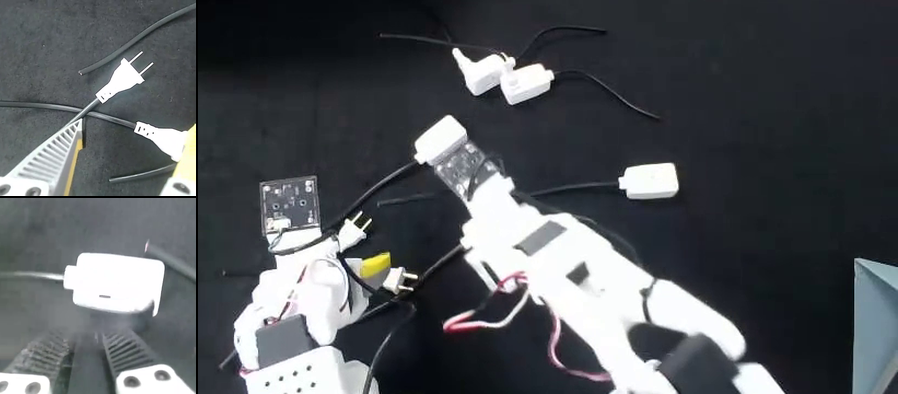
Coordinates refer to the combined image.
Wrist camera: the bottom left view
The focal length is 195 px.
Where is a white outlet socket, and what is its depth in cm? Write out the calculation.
Location: (115, 282)
Opposite edges: (109, 311), (116, 255)
Apparent span = √((116 - 109)² + (311 - 255)²) = 56 px
Physical span ≈ 3.4 cm
Depth = focal length × physical span / apparent span = 195 × 3.4 / 56 = 11.8 cm
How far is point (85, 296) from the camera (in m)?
0.121
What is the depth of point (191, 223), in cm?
12.3
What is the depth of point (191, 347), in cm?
13.1
